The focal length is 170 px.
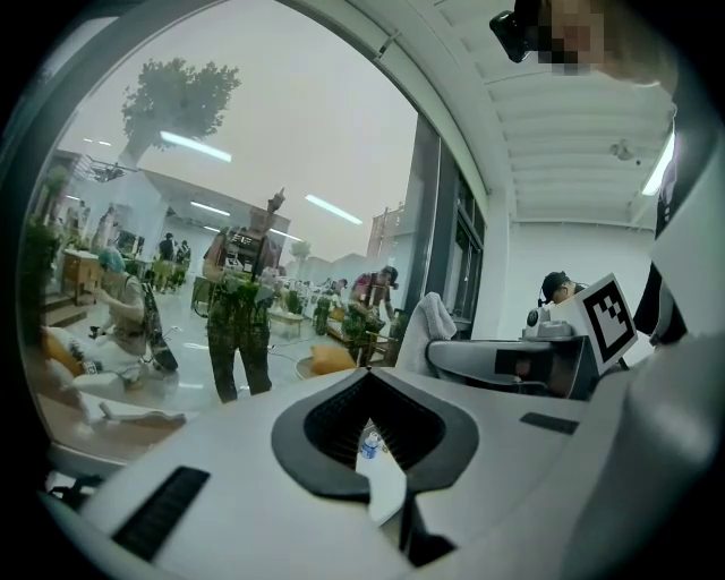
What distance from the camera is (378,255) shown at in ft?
3.10

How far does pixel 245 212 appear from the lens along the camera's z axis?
51.4cm

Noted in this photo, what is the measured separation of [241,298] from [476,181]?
5.954 ft

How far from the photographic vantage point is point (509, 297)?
192.1 cm

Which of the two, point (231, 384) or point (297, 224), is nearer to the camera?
point (231, 384)

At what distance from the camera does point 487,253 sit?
1.49m

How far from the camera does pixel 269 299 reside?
581 mm

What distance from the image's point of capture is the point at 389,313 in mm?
965

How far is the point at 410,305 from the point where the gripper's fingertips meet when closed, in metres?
0.92

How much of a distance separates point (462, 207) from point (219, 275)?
139.1cm

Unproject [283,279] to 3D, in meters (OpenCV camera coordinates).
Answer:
(-0.311, -0.028, 0.618)

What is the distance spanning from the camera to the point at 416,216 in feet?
3.66

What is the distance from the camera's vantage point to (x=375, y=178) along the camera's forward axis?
2.933 feet

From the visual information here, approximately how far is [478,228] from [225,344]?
76.92 inches

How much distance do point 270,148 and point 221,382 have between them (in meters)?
0.90

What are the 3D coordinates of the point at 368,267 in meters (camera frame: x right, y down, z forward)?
(0.020, -0.099, 0.908)

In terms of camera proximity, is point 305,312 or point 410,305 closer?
point 305,312

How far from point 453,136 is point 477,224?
0.83 m

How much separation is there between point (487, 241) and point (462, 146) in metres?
0.96

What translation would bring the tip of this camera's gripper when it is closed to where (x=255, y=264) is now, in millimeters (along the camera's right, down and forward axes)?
(-401, -132, 440)

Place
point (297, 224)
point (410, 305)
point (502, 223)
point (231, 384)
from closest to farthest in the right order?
1. point (231, 384)
2. point (297, 224)
3. point (410, 305)
4. point (502, 223)

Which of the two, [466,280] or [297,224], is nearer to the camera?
[297,224]

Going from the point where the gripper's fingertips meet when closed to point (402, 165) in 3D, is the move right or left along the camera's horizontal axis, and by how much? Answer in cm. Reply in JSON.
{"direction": "right", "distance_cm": 25.0}

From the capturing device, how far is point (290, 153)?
58.2 centimetres

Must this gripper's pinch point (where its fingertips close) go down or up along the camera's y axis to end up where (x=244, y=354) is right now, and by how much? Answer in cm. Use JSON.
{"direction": "down", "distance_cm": 18.1}

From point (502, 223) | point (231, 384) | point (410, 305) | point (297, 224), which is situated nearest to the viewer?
point (231, 384)

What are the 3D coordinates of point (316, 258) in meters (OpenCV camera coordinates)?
(-0.210, -0.120, 0.722)
